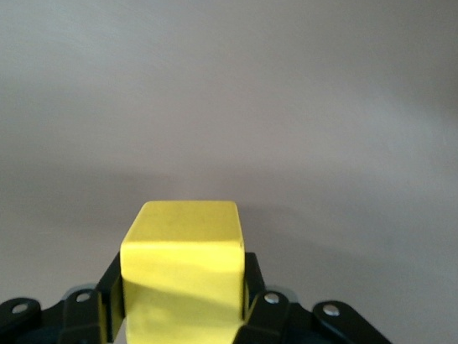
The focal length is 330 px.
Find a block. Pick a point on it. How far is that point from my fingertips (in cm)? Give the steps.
Where the fingertips would meet: at (188, 270), depth ≈ 16.4 cm
Block: at (183, 277), depth ≈ 12.7 cm
Ahead = object depth - fingertip depth = 12.7 - 16.4 = -3.7 cm
Right of the fingertips ≈ 0.0 cm
Down from the fingertips ≈ -1.1 cm
Distance = sqrt(ahead^2 + right^2 + down^2) = sqrt((-3.7)^2 + 0.0^2 + (-1.1)^2) = 3.9 cm
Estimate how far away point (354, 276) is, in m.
0.261
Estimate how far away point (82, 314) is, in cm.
10.6
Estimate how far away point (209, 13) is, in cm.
23.6
